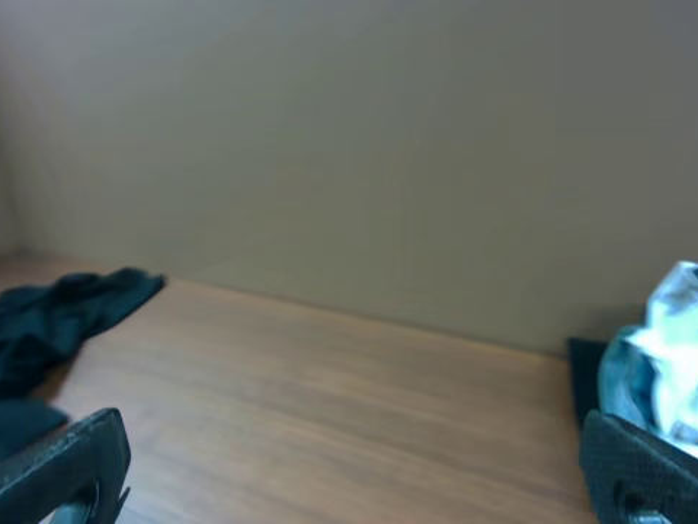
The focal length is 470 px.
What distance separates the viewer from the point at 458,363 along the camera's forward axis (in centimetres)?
58.5

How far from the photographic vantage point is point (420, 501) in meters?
0.397

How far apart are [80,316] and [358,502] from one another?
1.600ft

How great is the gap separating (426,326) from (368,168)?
23.3cm

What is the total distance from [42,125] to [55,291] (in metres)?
0.322

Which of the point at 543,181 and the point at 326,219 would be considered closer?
the point at 543,181

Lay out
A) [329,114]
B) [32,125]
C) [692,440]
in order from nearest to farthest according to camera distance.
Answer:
[692,440], [329,114], [32,125]

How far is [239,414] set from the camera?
0.502 meters

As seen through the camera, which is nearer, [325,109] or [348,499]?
[348,499]

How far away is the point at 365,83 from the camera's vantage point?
56.8 centimetres

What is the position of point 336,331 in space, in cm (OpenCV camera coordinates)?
(-1.6, 9.6, 66.2)

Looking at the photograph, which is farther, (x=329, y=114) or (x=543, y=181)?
(x=329, y=114)

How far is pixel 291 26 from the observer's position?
0.580 meters

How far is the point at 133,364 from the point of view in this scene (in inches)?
23.29

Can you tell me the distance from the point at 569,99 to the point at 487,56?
0.098 m

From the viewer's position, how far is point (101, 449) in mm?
86

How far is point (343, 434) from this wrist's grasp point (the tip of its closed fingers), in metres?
0.402

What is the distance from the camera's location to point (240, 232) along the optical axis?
2.411 ft

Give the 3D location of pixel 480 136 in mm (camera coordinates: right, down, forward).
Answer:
(151, -144, 534)

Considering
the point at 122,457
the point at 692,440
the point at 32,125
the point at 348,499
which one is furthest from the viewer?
the point at 32,125

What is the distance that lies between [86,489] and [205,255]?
728 millimetres

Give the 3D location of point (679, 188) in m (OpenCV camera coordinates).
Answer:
(0.341, -0.076, 0.470)

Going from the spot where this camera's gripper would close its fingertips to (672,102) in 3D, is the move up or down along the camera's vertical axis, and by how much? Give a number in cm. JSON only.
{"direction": "up", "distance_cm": 19.1}

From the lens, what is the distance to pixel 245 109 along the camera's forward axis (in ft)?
2.137

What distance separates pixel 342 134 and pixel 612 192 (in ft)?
1.066

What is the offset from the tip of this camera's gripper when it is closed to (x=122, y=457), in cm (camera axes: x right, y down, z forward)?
(-4.8, 0.4, 0.0)

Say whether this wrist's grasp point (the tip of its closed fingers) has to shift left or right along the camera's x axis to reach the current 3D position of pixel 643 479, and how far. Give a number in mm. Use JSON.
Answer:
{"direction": "right", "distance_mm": 45}
